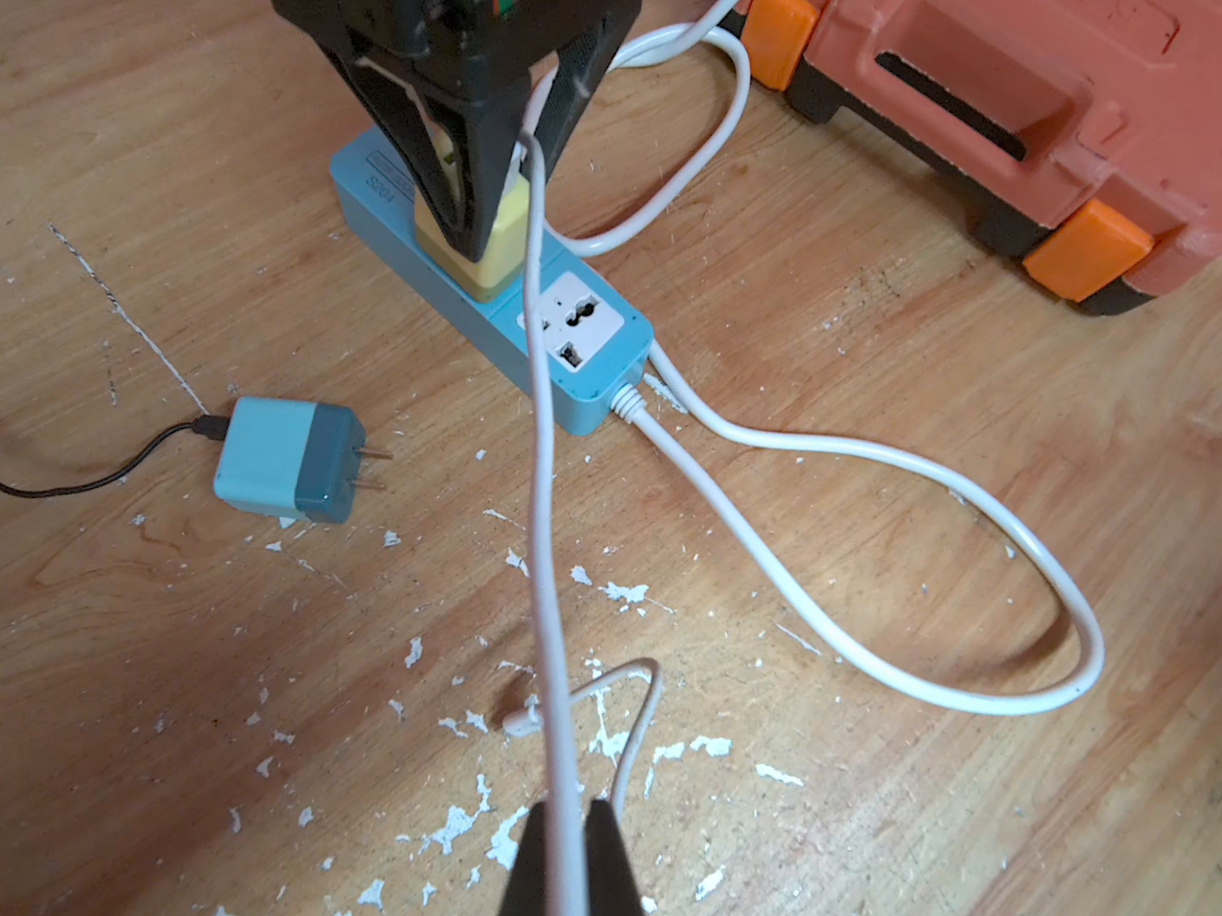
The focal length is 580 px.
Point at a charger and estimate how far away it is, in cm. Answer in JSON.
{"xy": [290, 461], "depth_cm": 22.1}
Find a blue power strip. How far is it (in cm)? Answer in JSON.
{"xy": [591, 375], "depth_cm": 23.9}
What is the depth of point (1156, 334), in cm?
30.9
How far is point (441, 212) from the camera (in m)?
0.18
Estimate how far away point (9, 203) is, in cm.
27.2
